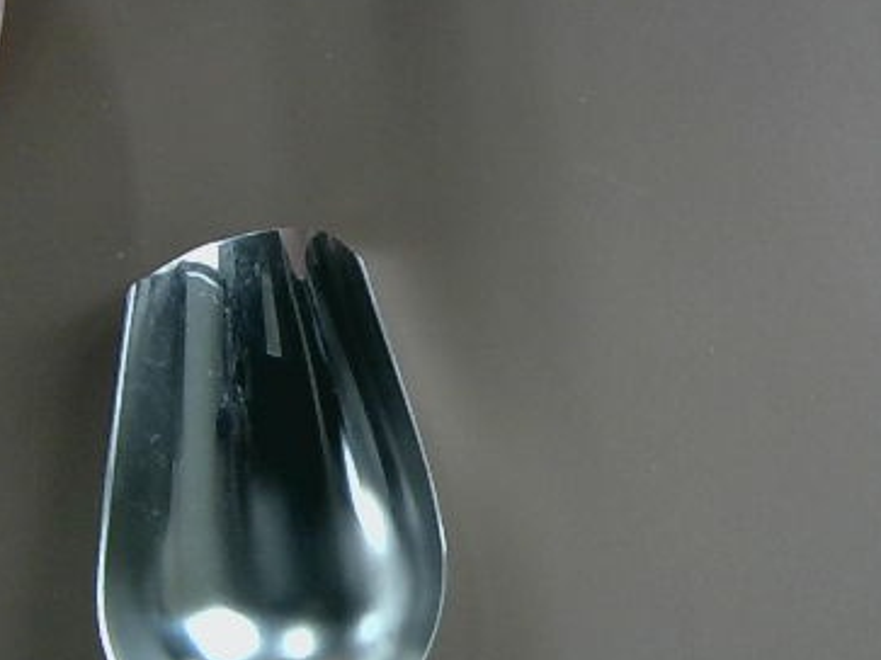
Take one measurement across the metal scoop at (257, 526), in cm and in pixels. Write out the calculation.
Physical size: about 9.4 cm
Edge pixels: (103, 526), (440, 526)
Apparent size = 440 - 103 = 337 px
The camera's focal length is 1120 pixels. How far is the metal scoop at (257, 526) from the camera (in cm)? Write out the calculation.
Depth = focal length * physical size / apparent size = 1120 * 9.4 / 337 = 31.2 cm
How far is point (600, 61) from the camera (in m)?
0.342
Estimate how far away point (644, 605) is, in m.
0.341
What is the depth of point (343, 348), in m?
0.322
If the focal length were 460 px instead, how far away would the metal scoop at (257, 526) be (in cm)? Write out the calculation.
Depth = focal length * physical size / apparent size = 460 * 9.4 / 337 = 12.8 cm
